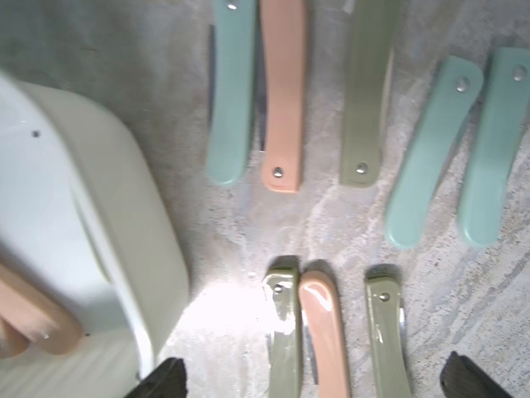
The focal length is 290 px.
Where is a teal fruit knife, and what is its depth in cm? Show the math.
Pixel: (439, 130)
Endpoints: (410, 144), (449, 160)
Size in the image = √((449 - 410)² + (160 - 144)²) = 42 px
Physical size ≈ 2.3 cm
Depth = focal length · physical size / size in the image = 290 · 2.3 / 42 = 15.9 cm
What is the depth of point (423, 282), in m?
0.189
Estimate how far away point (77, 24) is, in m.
0.152
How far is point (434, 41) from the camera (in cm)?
14.9
